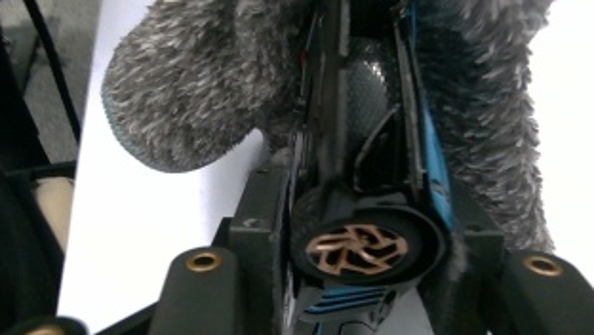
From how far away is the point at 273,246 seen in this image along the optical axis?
72mm

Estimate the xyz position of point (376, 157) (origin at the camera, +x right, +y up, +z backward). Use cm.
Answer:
(1.5, 0.2, -7.7)

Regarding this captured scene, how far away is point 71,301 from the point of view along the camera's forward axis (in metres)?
0.19

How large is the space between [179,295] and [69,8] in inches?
61.39

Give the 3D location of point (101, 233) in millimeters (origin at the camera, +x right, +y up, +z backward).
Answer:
(-98, -33, -209)

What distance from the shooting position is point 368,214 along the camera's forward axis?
0.07 m

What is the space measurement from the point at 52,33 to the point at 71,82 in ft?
0.78

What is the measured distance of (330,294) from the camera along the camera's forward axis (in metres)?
0.09

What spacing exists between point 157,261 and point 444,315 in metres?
0.16

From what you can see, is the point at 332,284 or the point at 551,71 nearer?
the point at 332,284

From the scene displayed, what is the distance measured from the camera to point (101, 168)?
230 mm

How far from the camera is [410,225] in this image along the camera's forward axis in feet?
0.24

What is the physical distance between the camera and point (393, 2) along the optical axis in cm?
8.2

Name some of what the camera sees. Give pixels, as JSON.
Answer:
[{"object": "fuzzy cloth", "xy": [187, 78]}]

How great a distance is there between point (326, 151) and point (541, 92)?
0.24m

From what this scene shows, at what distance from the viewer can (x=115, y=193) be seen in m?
0.22

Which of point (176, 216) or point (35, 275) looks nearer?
point (176, 216)
